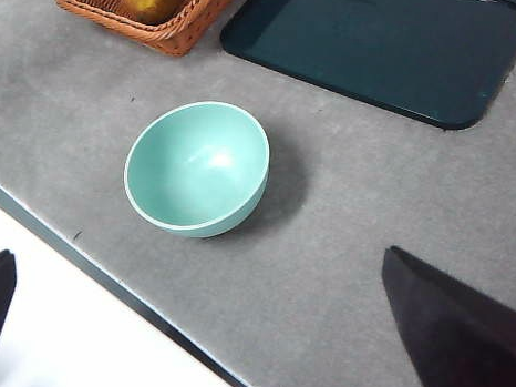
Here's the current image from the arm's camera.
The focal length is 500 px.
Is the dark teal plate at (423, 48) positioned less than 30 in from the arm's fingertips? Yes
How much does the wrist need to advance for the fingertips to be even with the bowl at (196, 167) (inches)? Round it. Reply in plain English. I'd say 12 in.
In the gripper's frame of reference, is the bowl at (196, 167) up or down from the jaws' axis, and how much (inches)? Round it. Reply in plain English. The gripper should go 4 in down.
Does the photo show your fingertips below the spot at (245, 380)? No.
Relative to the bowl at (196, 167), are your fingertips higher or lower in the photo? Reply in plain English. The fingertips are lower in the photo.
